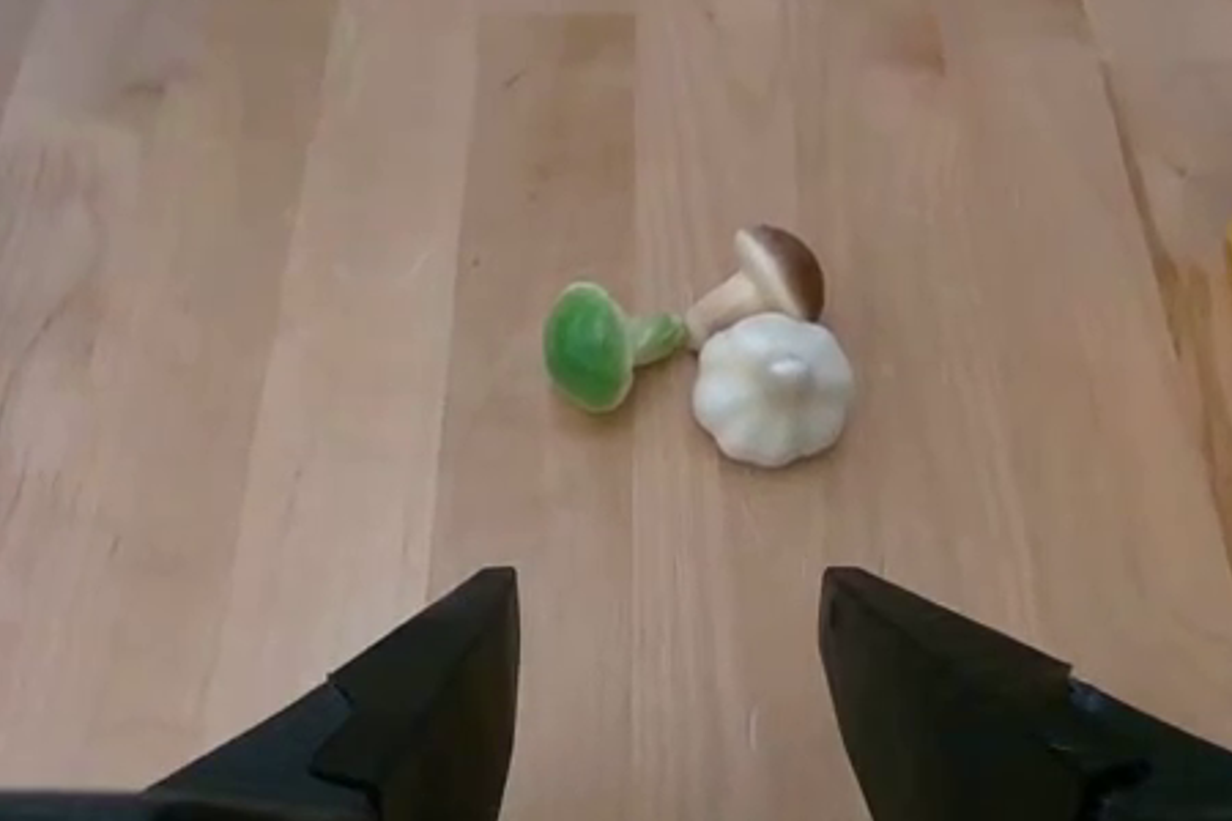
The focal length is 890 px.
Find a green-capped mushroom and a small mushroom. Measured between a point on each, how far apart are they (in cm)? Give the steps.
Green-capped mushroom: at (600, 346), depth ~ 20.5 cm
Small mushroom: at (778, 280), depth ~ 20.9 cm
Difference across the image ~ 4.5 cm
Depth difference = 20.9 - 20.5 = 0.4 cm
Distance = sqrt(difference across the image**2 + depth difference**2) = sqrt(4.5**2 + 0.4**2) = 4.5 cm
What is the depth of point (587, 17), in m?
0.276
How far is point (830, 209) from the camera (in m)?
0.246
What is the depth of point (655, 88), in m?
0.264
